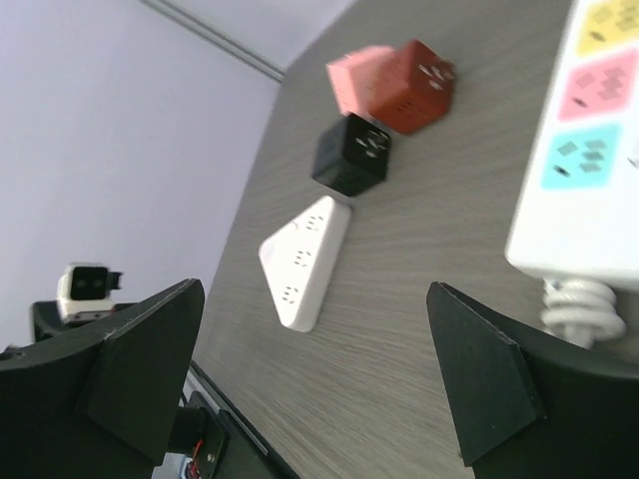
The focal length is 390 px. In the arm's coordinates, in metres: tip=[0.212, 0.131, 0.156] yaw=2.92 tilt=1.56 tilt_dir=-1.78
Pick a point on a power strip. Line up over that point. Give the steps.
Power strip: at (298, 256)
Where the gripper would land: (538, 366)
Error right in the picture ≈ -0.202 m
Error up in the picture ≈ 0.180 m
Picture right, in the arm's axes = (cos(yaw), sin(yaw)) = (cos(2.92), sin(2.92)) = (-0.976, 0.220)
Picture up, in the arm's axes = (-sin(yaw), cos(yaw)) = (-0.220, -0.976)
Move = error right * picture right + error up * picture up = -0.202 * (-0.976, 0.220) + 0.180 * (-0.220, -0.976) = (0.158, -0.220) m
Goal = tip + move = (0.212, 0.131) + (0.158, -0.220) = (0.370, -0.089) m
Length of the move = sqrt(0.158^2 + (-0.220)^2) = 0.271 m
Already lined up (within 0.02 m)? 0.271 >= 0.02, so no
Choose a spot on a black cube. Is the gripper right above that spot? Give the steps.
Black cube: at (353, 149)
Where the gripper would land: (538, 366)
Error right in the picture ≈ -0.082 m
Error up in the picture ≈ 0.236 m
Picture right, in the arm's axes = (cos(yaw), sin(yaw)) = (cos(2.92), sin(2.92)) = (-0.976, 0.220)
Picture up, in the arm's axes = (-sin(yaw), cos(yaw)) = (-0.220, -0.976)
Move = error right * picture right + error up * picture up = -0.082 * (-0.976, 0.220) + 0.236 * (-0.220, -0.976) = (0.028, -0.248) m
Goal = tip + move = (0.212, 0.131) + (0.028, -0.248) = (0.240, -0.117) m
Length of the move = sqrt(0.028^2 + (-0.248)^2) = 0.250 m
Lined up (within 0.02 m)? 0.250 >= 0.02, so no
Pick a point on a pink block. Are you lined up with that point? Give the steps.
Pink block: at (351, 72)
Where the gripper would land: (538, 366)
Error right in the picture ≈ -0.041 m
Error up in the picture ≈ 0.293 m
Picture right, in the arm's axes = (cos(yaw), sin(yaw)) = (cos(2.92), sin(2.92)) = (-0.976, 0.220)
Picture up, in the arm's axes = (-sin(yaw), cos(yaw)) = (-0.220, -0.976)
Move = error right * picture right + error up * picture up = -0.041 * (-0.976, 0.220) + 0.293 * (-0.220, -0.976) = (-0.024, -0.295) m
Goal = tip + move = (0.212, 0.131) + (-0.024, -0.295) = (0.188, -0.164) m
Length of the move = sqrt((-0.024)^2 + (-0.295)^2) = 0.296 m
Lined up (within 0.02 m)? 0.296 >= 0.02, so no
